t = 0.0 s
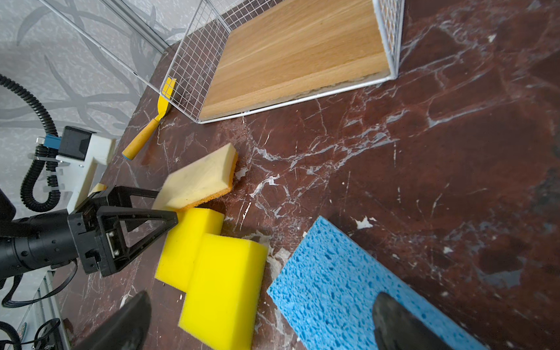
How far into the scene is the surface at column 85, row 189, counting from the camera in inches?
around 9.1 inches
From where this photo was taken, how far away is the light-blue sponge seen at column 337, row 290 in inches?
around 6.3 inches
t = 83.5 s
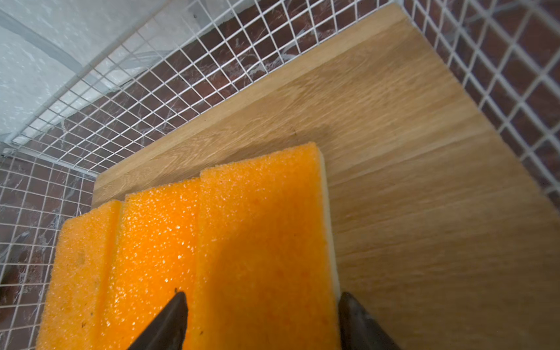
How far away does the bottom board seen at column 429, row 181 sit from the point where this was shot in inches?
around 4.2 inches
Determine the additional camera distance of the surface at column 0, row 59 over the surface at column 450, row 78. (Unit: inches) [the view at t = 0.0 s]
around 10.4 inches
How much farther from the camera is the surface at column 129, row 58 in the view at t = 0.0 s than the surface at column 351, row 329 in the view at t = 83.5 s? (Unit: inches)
23.2 inches
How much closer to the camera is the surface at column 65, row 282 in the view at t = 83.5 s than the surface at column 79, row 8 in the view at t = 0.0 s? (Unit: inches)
16.3 inches
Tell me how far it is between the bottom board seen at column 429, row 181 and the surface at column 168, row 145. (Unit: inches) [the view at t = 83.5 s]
around 7.2 inches
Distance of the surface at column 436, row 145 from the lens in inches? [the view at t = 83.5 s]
around 4.3 inches
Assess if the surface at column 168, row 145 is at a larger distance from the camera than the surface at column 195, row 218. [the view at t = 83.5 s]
yes
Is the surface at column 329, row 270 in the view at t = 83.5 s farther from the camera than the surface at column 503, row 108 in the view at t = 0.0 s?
no
